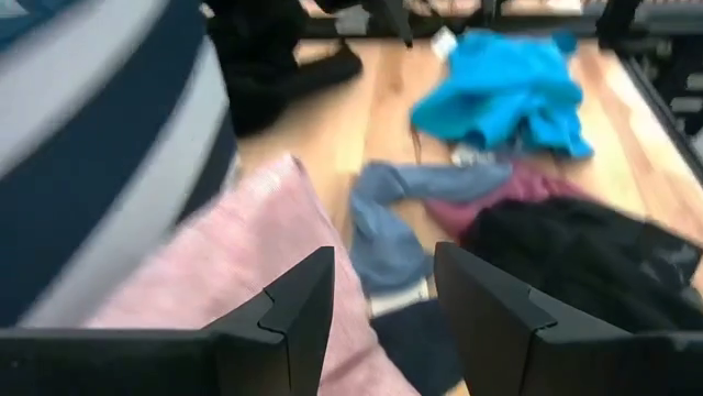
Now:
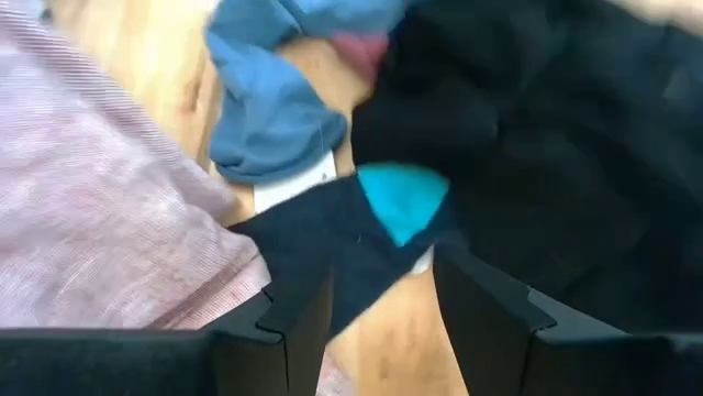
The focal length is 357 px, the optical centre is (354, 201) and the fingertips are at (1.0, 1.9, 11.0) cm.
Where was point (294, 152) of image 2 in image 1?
[404, 277]
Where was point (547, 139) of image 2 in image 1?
[568, 285]
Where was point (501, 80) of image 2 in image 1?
[540, 256]
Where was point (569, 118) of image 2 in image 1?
[582, 279]
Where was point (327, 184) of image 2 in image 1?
[425, 302]
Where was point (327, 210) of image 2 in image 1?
[424, 321]
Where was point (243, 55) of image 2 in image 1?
[371, 209]
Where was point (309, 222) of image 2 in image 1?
[411, 328]
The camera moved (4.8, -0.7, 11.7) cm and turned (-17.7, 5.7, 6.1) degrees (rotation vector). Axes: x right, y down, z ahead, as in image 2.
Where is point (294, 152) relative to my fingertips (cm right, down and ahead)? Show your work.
Same point in image 1: (404, 277)
Lens distortion: small
Without the rotation = (404, 277) rotated by (17.7, -5.7, -6.1) degrees = (369, 162)
Disparity in x = 369 - 294 = 75 px
Pixels from centre = 369 - 354 = 15 px
Depth = (focal length · move right - pixels from centre · move ahead) / disparity = (357 · 4.8 - 15 · 11.7) / 75 = (1713.6 - 175.5) / 75 = 1538.1 / 75 = 20.5 cm
Right of the camera = (x - centre x) · depth / focal length = (294 - 354) · 20.5 / 357 = -3.4 cm
Down from the camera = (y - centre y) · depth / focal length = (152 - 201) · 20.5 / 357 = -2.8 cm
Offset = (right, down, depth) - fingertips = (-3.4, -2.8, 20.5) - (1.0, 1.9, 11.0) = (-4.4, -4.7, 9.5) cm
Would closing now pinch that exact spot? no
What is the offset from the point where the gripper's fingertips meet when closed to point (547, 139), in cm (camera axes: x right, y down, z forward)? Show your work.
Same point in image 1: (568, 285)
Lens distortion: small, but there's too little parallax to triangulate reliably
Depth by eye ≈ 13.6 cm
Right of the camera = (x - centre x) · depth / focal length = (547 - 354) · 13.6 / 357 = 7.4 cm
Down from the camera = (y - centre y) · depth / focal length = (139 - 201) · 13.6 / 357 = -2.4 cm
Offset = (right, down, depth) - fingertips = (7.4, -2.4, 13.6) - (1.0, 1.9, 11.0) = (6.4, -4.3, 2.6) cm
Would closing now pinch that exact spot? no
